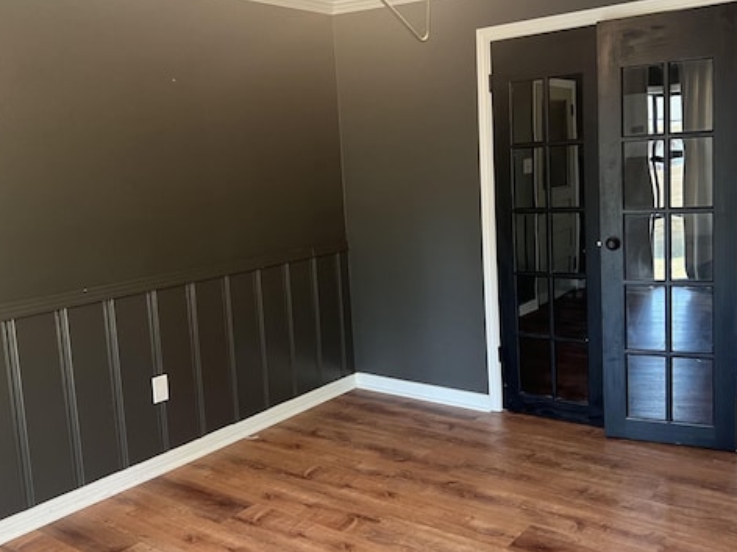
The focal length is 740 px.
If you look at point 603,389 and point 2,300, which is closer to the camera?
point 2,300

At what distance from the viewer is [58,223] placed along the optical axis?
315 cm

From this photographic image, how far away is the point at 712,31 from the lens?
10.6ft

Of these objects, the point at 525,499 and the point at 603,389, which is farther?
the point at 603,389

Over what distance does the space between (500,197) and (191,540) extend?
2.29m

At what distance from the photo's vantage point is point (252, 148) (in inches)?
157

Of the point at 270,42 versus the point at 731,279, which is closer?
the point at 731,279

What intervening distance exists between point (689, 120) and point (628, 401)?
1388mm

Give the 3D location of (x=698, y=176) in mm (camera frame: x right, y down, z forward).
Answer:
(1512, -454, 3377)

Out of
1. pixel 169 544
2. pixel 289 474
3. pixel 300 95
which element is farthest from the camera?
pixel 300 95

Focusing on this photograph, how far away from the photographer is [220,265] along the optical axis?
12.6 feet

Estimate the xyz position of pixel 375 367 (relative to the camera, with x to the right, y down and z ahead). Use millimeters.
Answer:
(45, 578, 4728)

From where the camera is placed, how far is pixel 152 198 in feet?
11.5

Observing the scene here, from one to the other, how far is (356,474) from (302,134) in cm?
195

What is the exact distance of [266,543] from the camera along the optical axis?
9.63ft

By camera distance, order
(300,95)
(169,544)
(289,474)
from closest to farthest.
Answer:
(169,544) < (289,474) < (300,95)

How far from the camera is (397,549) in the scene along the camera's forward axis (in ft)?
9.29

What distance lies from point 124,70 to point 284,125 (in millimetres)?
1045

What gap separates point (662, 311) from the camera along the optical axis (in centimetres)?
356

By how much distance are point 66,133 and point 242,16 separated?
1227 millimetres

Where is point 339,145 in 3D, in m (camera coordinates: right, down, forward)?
(-0.18, -0.80, 4.57)

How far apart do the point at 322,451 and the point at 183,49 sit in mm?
2118

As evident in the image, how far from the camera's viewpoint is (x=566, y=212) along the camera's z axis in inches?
150
